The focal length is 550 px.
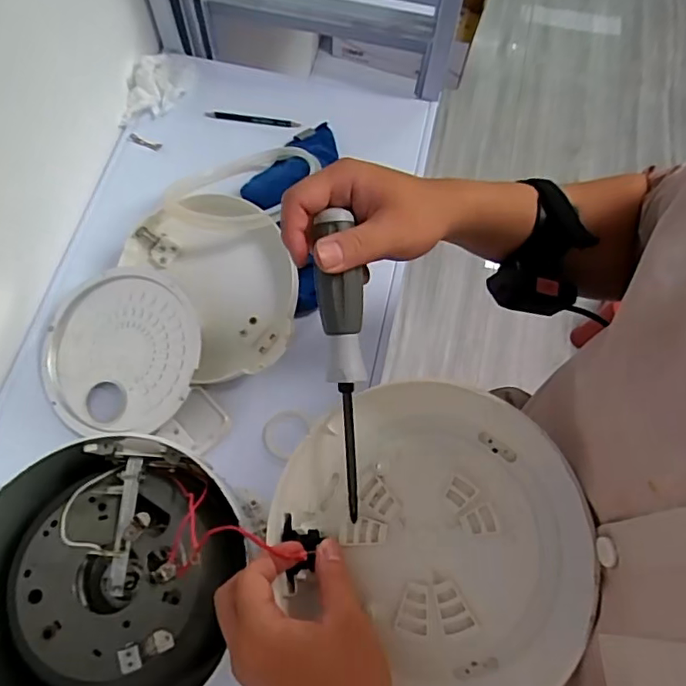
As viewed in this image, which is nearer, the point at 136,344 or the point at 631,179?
the point at 631,179

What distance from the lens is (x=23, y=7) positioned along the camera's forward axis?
67.3 centimetres

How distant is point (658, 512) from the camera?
0.255 metres

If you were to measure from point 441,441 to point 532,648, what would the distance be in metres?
0.131

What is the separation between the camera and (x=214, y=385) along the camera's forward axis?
603 mm

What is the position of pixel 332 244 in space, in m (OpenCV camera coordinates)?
(-0.006, -0.060, 0.336)

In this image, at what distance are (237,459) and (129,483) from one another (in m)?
0.178

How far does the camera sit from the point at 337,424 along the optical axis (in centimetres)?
39.5

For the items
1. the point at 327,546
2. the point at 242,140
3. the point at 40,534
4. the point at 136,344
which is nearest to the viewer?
the point at 327,546

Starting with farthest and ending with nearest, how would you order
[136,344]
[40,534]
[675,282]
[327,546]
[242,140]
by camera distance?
[242,140] > [136,344] > [40,534] > [327,546] > [675,282]

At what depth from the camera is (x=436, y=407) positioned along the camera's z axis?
376 mm

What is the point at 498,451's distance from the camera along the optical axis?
369mm

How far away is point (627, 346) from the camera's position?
0.934 ft

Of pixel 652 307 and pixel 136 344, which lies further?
pixel 136 344

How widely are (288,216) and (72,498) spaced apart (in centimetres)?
27.7

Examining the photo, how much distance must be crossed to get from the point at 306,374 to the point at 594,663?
1.340 ft

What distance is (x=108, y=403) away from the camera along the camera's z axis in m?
0.594

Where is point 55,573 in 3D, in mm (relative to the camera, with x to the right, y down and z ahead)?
(-215, 172, 411)

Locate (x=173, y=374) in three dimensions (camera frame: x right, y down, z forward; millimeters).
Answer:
(-179, 33, 583)

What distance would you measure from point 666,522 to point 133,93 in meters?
0.793

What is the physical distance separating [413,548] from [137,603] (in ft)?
0.690

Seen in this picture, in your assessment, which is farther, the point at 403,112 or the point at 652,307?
the point at 403,112

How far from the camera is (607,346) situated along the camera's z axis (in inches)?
11.86
